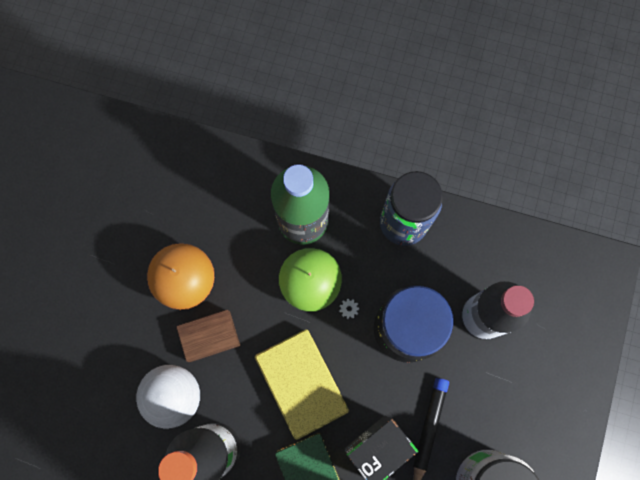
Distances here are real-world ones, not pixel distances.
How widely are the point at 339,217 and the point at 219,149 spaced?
0.180 m

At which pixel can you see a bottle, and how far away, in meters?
(301,204), 0.745 meters

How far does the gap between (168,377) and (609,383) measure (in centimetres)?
52.5

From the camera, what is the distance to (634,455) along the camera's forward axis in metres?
1.443

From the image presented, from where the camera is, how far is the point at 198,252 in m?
0.828

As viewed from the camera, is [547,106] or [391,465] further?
[547,106]

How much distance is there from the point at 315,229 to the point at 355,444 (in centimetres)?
24.8

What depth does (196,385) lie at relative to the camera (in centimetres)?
80.7

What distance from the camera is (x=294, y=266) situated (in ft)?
2.669

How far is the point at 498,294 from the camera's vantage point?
0.732 metres

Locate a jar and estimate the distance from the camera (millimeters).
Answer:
(413, 324), 759 millimeters

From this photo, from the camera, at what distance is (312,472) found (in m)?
0.803

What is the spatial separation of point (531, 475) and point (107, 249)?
0.564 meters

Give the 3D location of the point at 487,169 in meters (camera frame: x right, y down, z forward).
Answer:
(0.376, -0.158, 1.573)

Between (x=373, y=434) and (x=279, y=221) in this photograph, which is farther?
(x=279, y=221)

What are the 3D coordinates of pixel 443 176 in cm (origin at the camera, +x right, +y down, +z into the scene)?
(27.7, -14.2, 157.0)

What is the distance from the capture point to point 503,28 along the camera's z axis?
1.646 metres

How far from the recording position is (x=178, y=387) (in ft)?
2.571
